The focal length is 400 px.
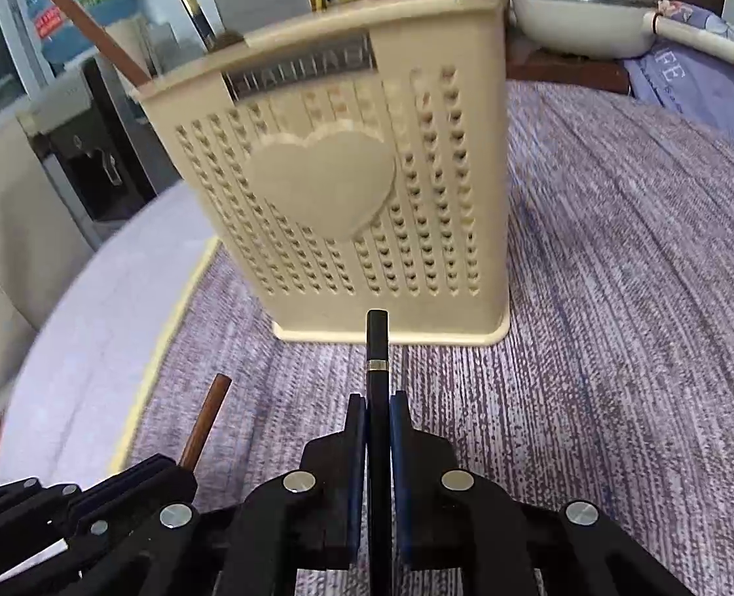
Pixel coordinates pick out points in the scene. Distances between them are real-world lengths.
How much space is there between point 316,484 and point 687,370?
18.0 cm

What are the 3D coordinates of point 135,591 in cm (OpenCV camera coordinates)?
(-4.5, 5.6, 5.2)

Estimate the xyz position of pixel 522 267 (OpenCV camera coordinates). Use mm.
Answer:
(91, -18, 224)

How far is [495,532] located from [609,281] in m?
0.185

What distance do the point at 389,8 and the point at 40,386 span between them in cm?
37.1

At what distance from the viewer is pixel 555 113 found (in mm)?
370

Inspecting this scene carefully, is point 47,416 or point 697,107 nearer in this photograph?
point 47,416

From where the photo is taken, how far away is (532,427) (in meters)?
0.156

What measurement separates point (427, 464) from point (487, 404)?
90 mm

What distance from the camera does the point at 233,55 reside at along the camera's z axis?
10.9 centimetres

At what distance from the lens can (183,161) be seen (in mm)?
148

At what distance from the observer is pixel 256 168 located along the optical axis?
5.61 inches

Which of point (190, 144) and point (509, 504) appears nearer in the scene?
point (509, 504)

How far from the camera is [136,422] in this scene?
0.210 m

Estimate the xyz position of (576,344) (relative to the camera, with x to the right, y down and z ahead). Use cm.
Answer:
(10.3, 2.3, 17.9)

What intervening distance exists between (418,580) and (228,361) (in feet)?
0.525

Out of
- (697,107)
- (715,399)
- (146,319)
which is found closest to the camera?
(715,399)

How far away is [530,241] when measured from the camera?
238 millimetres

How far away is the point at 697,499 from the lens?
10.7 cm

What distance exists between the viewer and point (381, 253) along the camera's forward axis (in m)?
0.166

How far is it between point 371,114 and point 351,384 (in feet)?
0.419

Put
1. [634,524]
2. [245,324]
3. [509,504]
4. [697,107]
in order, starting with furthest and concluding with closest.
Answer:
[697,107] → [245,324] → [634,524] → [509,504]

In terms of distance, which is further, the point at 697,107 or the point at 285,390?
the point at 697,107
